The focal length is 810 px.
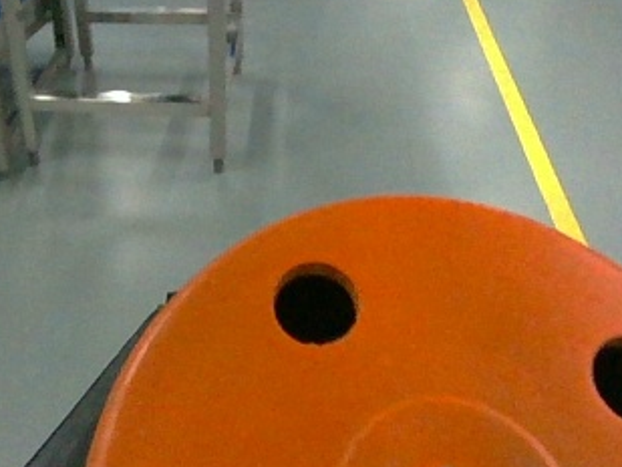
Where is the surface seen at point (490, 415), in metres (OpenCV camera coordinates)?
(0.016, 0.017, 0.079)

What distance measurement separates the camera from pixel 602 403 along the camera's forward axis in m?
0.08

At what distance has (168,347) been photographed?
0.08 metres

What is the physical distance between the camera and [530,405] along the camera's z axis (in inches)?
3.13

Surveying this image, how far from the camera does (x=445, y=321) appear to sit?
0.08m

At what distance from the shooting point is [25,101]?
1879 millimetres

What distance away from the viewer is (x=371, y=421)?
7.8 centimetres

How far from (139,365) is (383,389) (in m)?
0.02

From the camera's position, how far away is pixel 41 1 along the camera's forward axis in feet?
7.42

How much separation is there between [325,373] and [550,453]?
21 millimetres

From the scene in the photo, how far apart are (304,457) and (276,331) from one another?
1.3 cm

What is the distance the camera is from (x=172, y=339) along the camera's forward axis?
0.264 ft

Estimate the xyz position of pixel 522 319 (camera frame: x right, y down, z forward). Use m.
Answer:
(0.021, 0.008, 0.084)

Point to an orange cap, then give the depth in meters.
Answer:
(457, 425), 0.078 meters
